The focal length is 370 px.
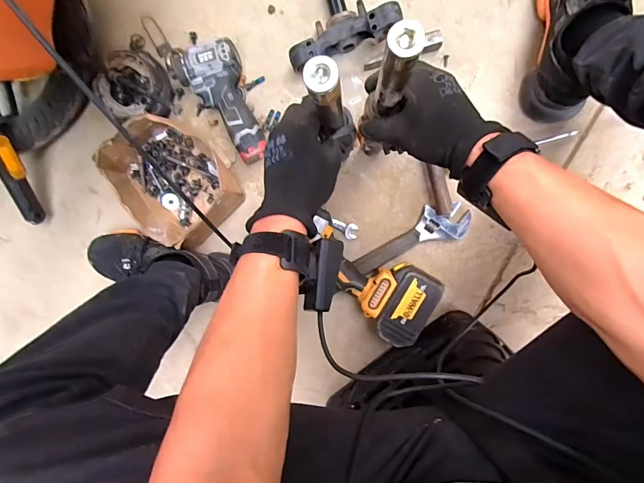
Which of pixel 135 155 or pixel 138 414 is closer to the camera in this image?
pixel 138 414

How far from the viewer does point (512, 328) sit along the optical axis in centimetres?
61.8

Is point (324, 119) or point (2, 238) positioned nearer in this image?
point (324, 119)

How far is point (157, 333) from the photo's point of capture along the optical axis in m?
0.41

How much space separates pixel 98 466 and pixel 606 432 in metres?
0.37

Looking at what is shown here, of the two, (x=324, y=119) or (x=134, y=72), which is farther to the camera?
(x=134, y=72)

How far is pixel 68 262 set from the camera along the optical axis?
2.239 ft

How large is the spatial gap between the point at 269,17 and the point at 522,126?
450 millimetres

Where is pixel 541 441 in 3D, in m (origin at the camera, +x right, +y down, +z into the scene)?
(0.172, 0.157, 0.295)

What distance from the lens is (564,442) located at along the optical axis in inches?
11.83

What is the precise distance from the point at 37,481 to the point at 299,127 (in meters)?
0.32

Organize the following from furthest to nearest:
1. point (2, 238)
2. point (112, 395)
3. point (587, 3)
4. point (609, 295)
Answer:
point (2, 238), point (587, 3), point (112, 395), point (609, 295)

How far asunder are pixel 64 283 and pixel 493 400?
0.75 m

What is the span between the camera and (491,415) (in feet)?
1.07

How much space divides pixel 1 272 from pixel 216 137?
1.651 ft

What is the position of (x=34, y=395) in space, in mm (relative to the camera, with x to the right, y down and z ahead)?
(-198, 107, 250)

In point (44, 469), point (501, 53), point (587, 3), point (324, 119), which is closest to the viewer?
point (44, 469)

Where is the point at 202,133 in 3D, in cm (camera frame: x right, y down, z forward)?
(-21.0, -18.9, 64.2)

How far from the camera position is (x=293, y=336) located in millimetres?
292

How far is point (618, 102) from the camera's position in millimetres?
412

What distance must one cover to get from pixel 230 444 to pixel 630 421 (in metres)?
0.30

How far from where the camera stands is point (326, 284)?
349mm

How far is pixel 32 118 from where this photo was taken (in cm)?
60.2
